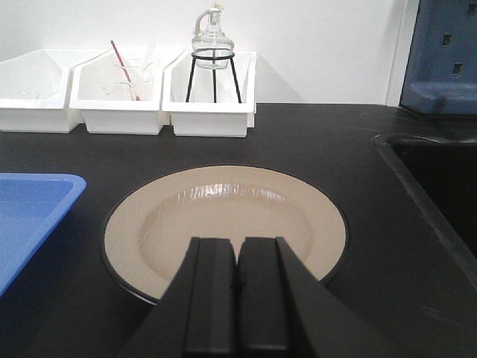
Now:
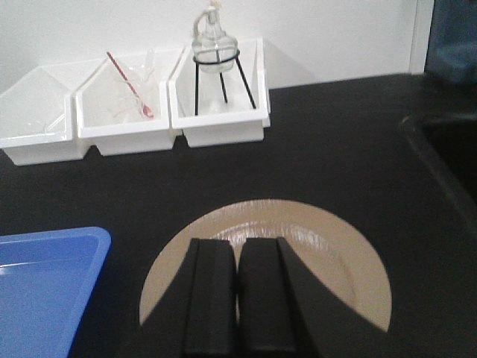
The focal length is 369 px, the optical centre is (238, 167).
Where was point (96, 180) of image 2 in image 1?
[79, 149]
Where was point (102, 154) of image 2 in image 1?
[89, 130]
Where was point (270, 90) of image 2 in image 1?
[258, 103]
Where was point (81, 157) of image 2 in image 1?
[67, 131]
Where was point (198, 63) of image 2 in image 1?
[195, 58]
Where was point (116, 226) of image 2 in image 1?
[92, 184]
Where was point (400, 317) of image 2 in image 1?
[353, 273]
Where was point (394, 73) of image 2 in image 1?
[372, 104]
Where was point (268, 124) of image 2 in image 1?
[252, 125]
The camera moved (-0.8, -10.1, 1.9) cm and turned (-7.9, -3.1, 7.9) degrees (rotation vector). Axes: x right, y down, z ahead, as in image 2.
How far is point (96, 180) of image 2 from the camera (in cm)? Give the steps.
Same point in image 1: (79, 149)
Lens distortion: small
With the camera's turn undone = (79, 149) rotated by (7.9, 3.1, -7.9) degrees = (96, 119)
Parallax in y = 119 - 180 = -61 px
Pixels from centre = 119 - 167 = -48 px
Depth = (focal length * move down - pixels from centre * move ahead) / parallax = (369 * (-10.1) - (-48) * 1.9) / (-61) = (-3726.9 - (-91.2)) / (-61) = -3635.7 / (-61) = 59.6 cm
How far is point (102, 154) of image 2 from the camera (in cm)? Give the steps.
Same point in image 1: (89, 130)
Lens distortion: small
With the camera's turn undone = (89, 130) rotated by (7.9, 3.1, -7.9) degrees = (102, 99)
Parallax in y = 99 - 154 = -55 px
Pixels from centre = 99 - 167 = -68 px
Depth = (focal length * move down - pixels from centre * move ahead) / parallax = (369 * (-10.1) - (-68) * 1.9) / (-55) = (-3726.9 - (-129.2)) / (-55) = -3597.7 / (-55) = 65.4 cm
